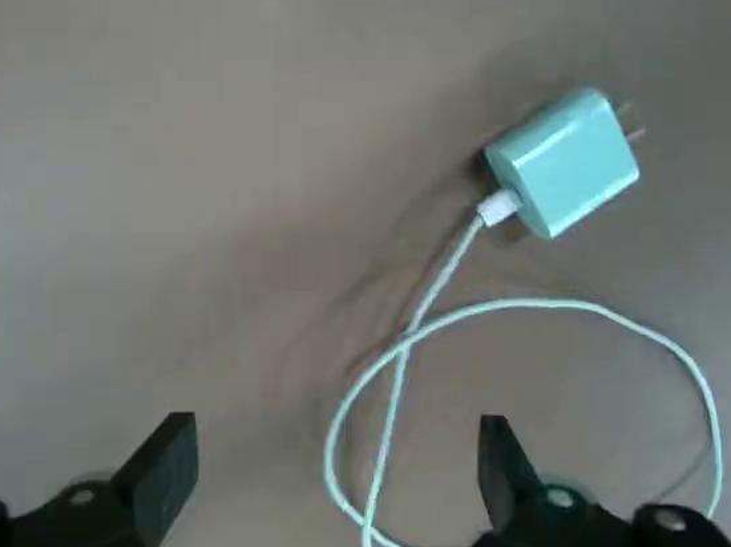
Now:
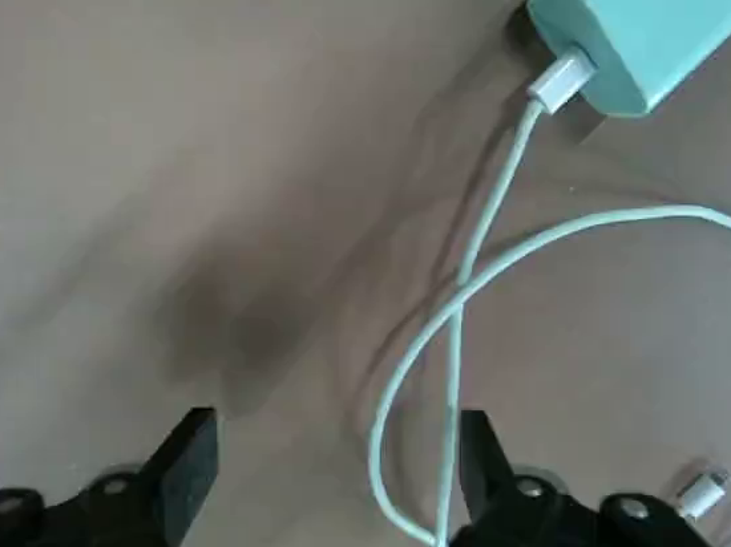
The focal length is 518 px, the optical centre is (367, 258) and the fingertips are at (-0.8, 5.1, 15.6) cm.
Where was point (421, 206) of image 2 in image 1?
[391, 270]
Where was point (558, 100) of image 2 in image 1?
[494, 219]
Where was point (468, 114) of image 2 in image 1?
[433, 216]
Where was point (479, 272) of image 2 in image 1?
[426, 324]
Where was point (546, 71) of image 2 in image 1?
[489, 198]
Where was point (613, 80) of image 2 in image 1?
[531, 212]
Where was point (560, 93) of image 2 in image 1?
[496, 214]
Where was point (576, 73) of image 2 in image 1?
[508, 203]
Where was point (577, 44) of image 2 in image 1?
[511, 183]
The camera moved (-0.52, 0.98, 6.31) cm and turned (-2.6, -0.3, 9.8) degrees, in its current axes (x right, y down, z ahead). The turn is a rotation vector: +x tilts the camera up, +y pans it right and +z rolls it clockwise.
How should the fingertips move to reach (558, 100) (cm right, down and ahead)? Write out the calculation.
Same point in image 1: (494, 219)
Lens distortion: small
With the camera's turn undone = (494, 219) rotated by (2.6, 0.3, -9.8) degrees = (487, 174)
Parallax in y = 174 − 100 = 74 px
Pixels from centre = 174 − 258 = -84 px
Depth = (focal length × move down − pixels from centre × move ahead) ÷ parallax = (518 × 0.98 − (-84) × 6.31) ÷ 74 = (507.64 − (-530.04)) ÷ 74 = 1037.68 ÷ 74 = 14.0 cm
Right of the camera = (x − centre x) × depth ÷ focal length = (558 − 367) × 14.0 ÷ 518 = 5.2 cm
Down from the camera = (y − centre y) × depth ÷ focal length = (100 − 258) × 14.0 ÷ 518 = -4.3 cm
From the fingertips = (right, down, depth) − fingertips = (5.2, -4.3, 14.0) − (-0.8, 5.1, 15.6) = (6.0, -9.4, -1.6) cm
Between the fingers? no
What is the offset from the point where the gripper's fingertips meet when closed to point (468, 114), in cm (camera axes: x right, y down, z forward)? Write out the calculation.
Same point in image 1: (433, 216)
Lens distortion: small
With the camera's turn undone = (433, 216) rotated by (2.6, 0.3, -9.8) degrees = (426, 181)
Parallax in y = 181 − 114 = 67 px
Pixels from centre = 181 − 258 = -77 px
Depth = (focal length × move down − pixels from centre × move ahead) ÷ parallax = (518 × 0.98 − (-77) × 6.31) ÷ 67 = (507.64 − (-485.87)) ÷ 67 = 993.51 ÷ 67 = 14.8 cm
Right of the camera = (x − centre x) × depth ÷ focal length = (468 − 367) × 14.8 ÷ 518 = 2.9 cm
Down from the camera = (y − centre y) × depth ÷ focal length = (114 − 258) × 14.8 ÷ 518 = -4.1 cm
From the fingertips = (right, down, depth) − fingertips = (2.9, -4.1, 14.8) − (-0.8, 5.1, 15.6) = (3.7, -9.2, -0.8) cm
Between the fingers? no
